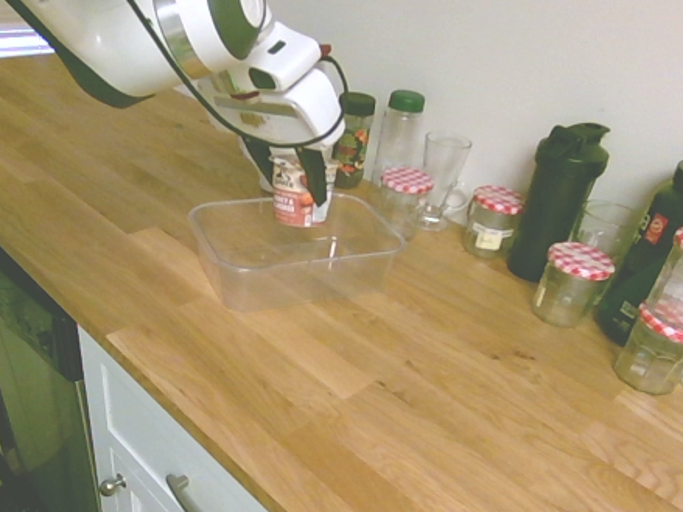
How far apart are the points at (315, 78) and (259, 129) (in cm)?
11.2
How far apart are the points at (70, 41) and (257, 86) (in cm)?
18.9
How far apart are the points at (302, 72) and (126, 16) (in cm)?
17.6
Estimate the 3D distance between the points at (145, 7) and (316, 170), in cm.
27.6
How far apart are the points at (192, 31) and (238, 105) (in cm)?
20.1
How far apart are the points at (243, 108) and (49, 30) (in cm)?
25.3
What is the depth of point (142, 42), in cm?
52.0
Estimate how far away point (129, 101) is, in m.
0.581
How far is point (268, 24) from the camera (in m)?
0.614
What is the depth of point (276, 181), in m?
0.795
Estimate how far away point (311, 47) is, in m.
0.608
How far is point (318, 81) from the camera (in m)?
0.620
